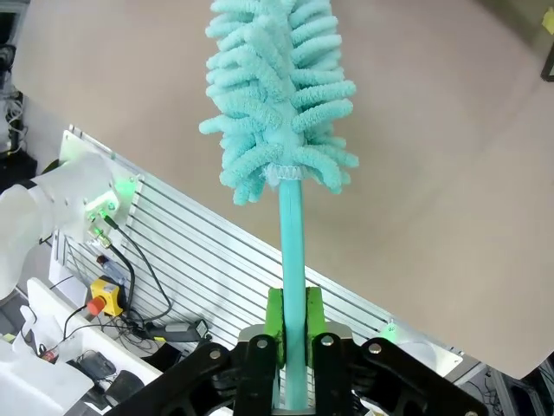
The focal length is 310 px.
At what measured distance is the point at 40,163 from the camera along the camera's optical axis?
1.583 metres

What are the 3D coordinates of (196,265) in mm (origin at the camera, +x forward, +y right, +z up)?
(640, -167, -107)

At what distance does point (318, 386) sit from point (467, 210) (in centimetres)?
35.4

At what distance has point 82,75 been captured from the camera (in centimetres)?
38.5

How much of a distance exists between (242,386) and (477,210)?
0.375 meters

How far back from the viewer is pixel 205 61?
34.6 cm

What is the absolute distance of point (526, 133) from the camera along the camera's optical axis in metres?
0.290

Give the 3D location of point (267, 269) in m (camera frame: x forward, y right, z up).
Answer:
(0.606, -0.017, -0.108)

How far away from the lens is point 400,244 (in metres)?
0.382

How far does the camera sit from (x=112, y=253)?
660 millimetres

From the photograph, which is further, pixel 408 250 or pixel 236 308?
pixel 236 308

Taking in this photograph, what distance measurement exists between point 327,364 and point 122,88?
43.7 cm

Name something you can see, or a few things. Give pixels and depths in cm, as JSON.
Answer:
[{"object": "handle", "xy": [291, 248], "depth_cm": 12.0}]

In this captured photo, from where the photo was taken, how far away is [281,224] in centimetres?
12.1

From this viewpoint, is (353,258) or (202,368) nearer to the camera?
(202,368)

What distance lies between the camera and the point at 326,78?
111 mm

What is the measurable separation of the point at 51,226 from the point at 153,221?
0.218 metres

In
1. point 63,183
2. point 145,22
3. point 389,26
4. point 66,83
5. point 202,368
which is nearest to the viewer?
point 202,368
